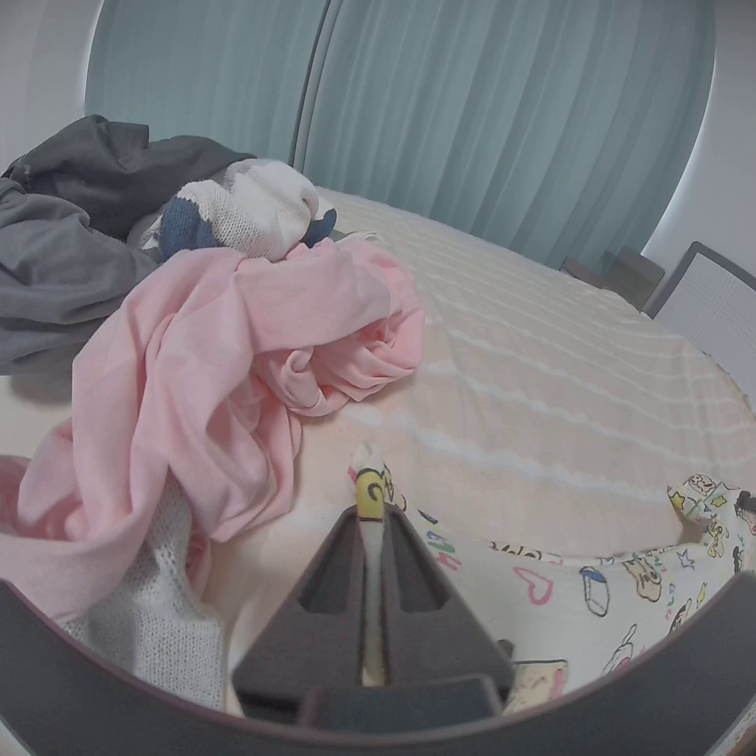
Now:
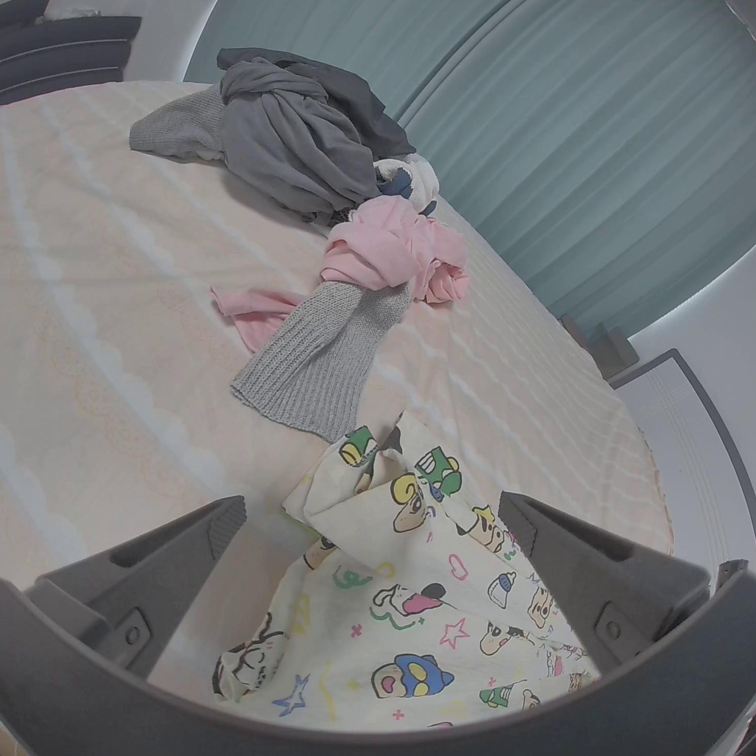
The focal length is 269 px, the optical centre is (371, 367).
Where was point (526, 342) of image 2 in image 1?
[552, 337]
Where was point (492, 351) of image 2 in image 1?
[513, 407]
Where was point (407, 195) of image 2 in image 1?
[204, 238]
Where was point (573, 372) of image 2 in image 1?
[615, 331]
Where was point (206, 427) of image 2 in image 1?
out of view
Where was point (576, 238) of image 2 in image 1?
[540, 173]
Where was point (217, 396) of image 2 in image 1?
out of view
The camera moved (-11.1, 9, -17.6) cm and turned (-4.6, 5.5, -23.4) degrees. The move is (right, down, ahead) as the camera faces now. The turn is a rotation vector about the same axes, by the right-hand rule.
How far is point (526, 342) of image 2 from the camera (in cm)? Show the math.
In image 1: (552, 337)
Lens distortion: too large to triangulate
Depth ≈ 57.6 cm
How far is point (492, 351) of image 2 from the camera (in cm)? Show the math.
In image 1: (513, 407)
Lens distortion: too large to triangulate
Depth ≈ 42.0 cm
